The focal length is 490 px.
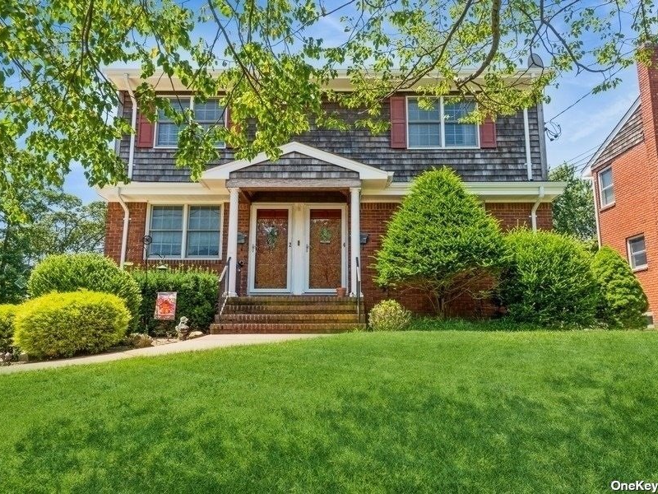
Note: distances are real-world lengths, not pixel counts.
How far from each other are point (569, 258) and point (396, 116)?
202 inches

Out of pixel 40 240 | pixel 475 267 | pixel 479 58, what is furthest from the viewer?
pixel 40 240

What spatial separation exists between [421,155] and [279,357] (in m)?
7.52

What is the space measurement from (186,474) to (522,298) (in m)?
7.30

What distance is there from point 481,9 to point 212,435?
254 inches

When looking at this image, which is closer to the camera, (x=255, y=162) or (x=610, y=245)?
(x=255, y=162)

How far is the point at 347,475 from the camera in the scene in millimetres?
3037

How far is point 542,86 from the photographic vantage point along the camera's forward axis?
7508mm

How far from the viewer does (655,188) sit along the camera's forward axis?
45.1ft

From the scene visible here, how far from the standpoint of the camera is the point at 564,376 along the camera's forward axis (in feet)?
14.7

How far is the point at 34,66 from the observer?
4.52m

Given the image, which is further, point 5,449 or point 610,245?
point 610,245

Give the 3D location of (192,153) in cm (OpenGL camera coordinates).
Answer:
(-141, 96, -503)

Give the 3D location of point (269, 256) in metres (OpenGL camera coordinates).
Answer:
(-1.37, -0.22, -11.22)

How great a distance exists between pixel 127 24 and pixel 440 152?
8073 mm

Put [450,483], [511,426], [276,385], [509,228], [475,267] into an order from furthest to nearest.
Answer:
1. [509,228]
2. [475,267]
3. [276,385]
4. [511,426]
5. [450,483]

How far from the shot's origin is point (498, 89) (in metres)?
7.46

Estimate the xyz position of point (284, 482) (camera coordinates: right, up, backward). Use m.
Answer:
(-0.27, -1.43, -2.97)

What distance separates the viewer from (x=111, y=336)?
23.1ft

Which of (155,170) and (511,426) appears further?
(155,170)

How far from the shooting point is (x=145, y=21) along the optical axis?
482cm

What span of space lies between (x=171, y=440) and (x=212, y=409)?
475mm

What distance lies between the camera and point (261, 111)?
5.44 m
